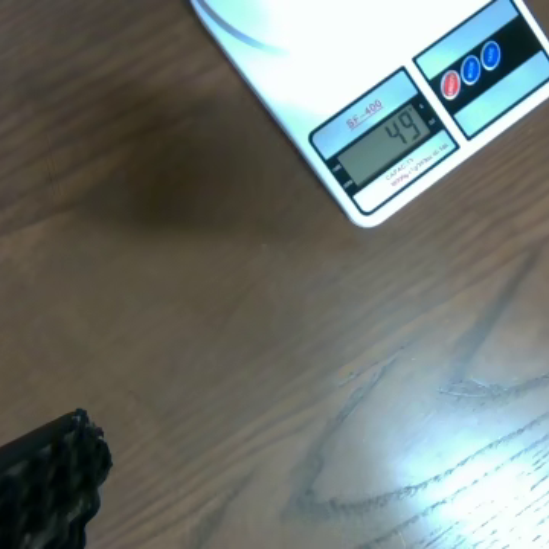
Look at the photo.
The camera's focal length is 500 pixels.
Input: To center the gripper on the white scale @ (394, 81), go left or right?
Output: Right.
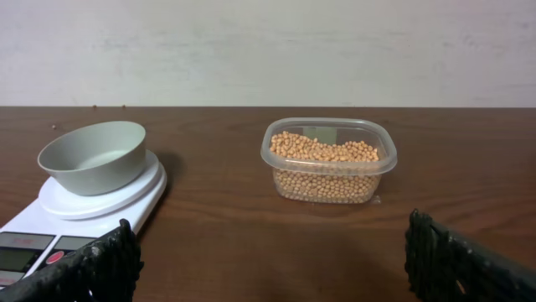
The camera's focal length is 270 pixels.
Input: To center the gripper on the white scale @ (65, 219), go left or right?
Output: Left.
